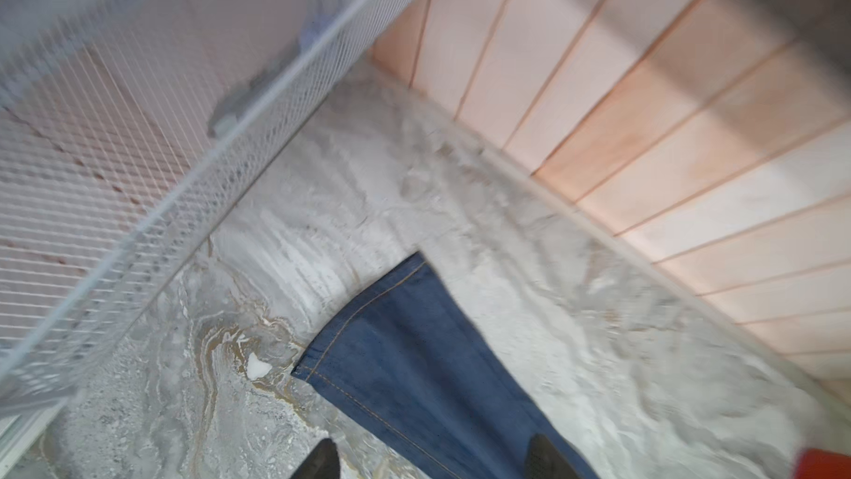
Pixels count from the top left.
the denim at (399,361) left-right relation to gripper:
left
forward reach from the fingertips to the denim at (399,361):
16 cm
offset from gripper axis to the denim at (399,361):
left 3 cm, down 11 cm
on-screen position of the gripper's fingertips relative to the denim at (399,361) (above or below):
below
